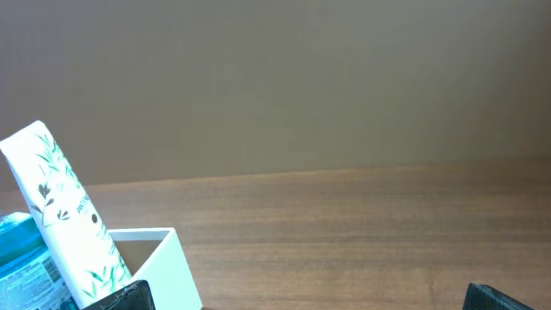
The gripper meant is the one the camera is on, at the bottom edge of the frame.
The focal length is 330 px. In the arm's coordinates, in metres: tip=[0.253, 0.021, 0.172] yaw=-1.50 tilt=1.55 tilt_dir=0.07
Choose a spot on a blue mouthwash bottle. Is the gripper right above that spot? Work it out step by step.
Blue mouthwash bottle: at (36, 301)
Spot straight below the gripper: below the image
Offset right in the image ≈ -0.266 m
Offset up in the image ≈ 0.140 m
Image right, in the arm's axes = (cos(yaw), sin(yaw)) = (cos(-1.50), sin(-1.50)) = (0.071, -0.997)
Image up, in the arm's axes = (-sin(yaw), cos(yaw)) = (0.997, 0.071)
Move = offset right × image right + offset up × image up = -0.266 × (0.071, -0.997) + 0.140 × (0.997, 0.071) = (0.121, 0.275) m
Target = tip + move = (0.253, 0.021) + (0.121, 0.275) = (0.374, 0.296) m
Distance to move = √(0.121² + 0.275²) = 0.300 m
Lined up (within 0.02 m)? 0.300 ≥ 0.02, so no
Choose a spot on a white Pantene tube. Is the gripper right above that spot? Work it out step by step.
White Pantene tube: at (85, 254)
Spot straight below the gripper: below the image
Offset right in the image ≈ -0.201 m
Offset up in the image ≈ 0.141 m
Image right, in the arm's axes = (cos(yaw), sin(yaw)) = (cos(-1.50), sin(-1.50)) = (0.071, -0.997)
Image up, in the arm's axes = (-sin(yaw), cos(yaw)) = (0.997, 0.071)
Move = offset right × image right + offset up × image up = -0.201 × (0.071, -0.997) + 0.141 × (0.997, 0.071) = (0.126, 0.210) m
Target = tip + move = (0.253, 0.021) + (0.126, 0.210) = (0.379, 0.231) m
Distance to move = √(0.126² + 0.210²) = 0.245 m
Lined up (within 0.02 m)? 0.245 ≥ 0.02, so no
